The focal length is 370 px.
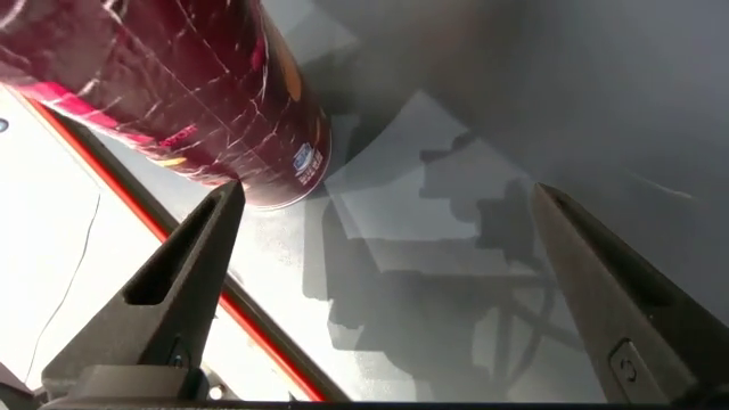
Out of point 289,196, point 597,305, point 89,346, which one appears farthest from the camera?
point 289,196

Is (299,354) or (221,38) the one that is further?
(299,354)

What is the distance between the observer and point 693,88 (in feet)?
0.715

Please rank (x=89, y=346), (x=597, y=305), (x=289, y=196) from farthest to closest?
(x=289, y=196), (x=597, y=305), (x=89, y=346)

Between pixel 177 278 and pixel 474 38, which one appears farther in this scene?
pixel 474 38

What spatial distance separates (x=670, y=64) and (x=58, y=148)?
0.373 m

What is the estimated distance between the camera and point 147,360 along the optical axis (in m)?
0.066

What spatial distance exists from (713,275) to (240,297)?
0.829 ft

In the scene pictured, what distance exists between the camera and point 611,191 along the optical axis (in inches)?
8.05

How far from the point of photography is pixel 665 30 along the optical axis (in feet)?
0.728

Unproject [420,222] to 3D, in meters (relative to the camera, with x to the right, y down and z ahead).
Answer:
(0.032, 0.010, 0.202)

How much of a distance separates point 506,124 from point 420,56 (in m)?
0.064

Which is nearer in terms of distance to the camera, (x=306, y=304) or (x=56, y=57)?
(x=56, y=57)

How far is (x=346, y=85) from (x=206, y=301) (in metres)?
0.158

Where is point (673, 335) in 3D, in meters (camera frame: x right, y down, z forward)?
(0.059, 0.025, 0.069)

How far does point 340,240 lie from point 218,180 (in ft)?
0.263

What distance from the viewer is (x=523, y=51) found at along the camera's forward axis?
8.66 inches

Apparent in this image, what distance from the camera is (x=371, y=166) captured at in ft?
0.681

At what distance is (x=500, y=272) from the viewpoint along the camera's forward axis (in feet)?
0.645

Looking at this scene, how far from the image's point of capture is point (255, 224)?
0.662ft

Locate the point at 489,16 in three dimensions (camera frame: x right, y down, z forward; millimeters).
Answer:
(78, -114, 225)

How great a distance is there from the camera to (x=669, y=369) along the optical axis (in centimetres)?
6.6

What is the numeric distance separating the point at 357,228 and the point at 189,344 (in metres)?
0.125
